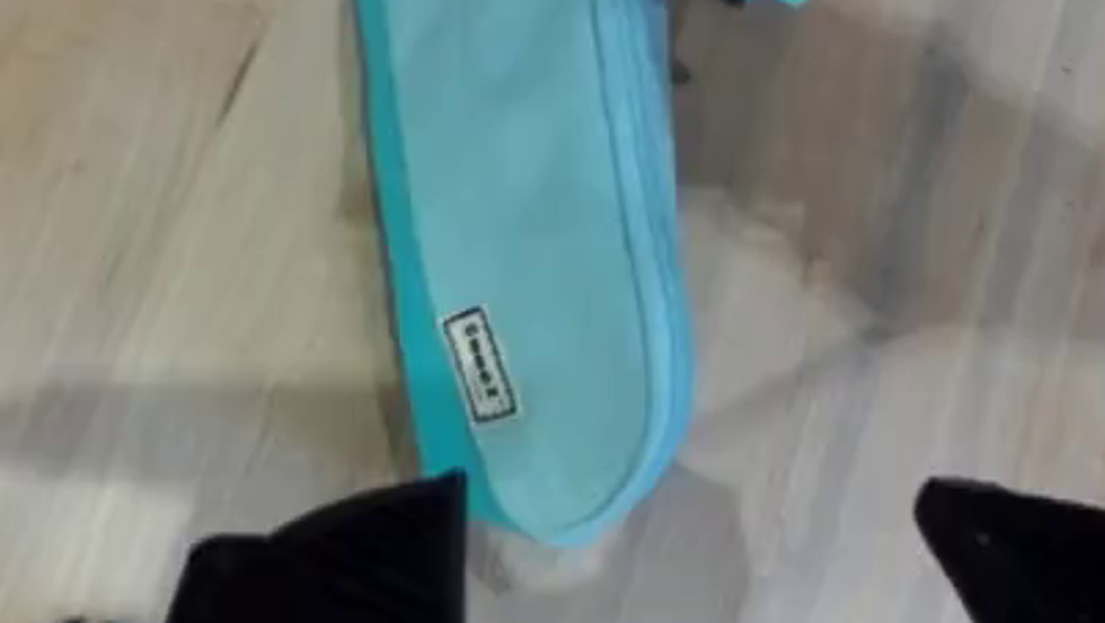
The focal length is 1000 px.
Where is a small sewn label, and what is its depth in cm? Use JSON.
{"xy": [491, 401], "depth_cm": 29.2}
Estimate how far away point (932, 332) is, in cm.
37.6
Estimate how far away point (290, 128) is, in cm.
33.3
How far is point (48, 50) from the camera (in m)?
0.320
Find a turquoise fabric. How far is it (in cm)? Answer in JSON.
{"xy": [511, 12], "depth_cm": 27.7}
